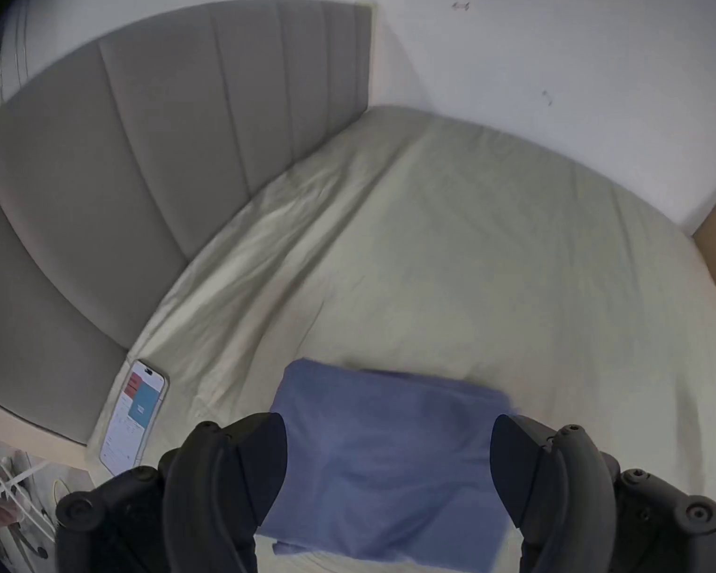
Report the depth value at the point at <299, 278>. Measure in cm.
34.3 cm from the camera.

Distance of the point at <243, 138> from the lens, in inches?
Its depth is about 15.1 in.

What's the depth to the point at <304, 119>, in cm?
Approximately 51.4 cm.

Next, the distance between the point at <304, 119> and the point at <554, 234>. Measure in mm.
They're about 567 mm apart.

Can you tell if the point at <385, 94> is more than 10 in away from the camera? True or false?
True

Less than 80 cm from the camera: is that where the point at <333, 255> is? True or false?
True

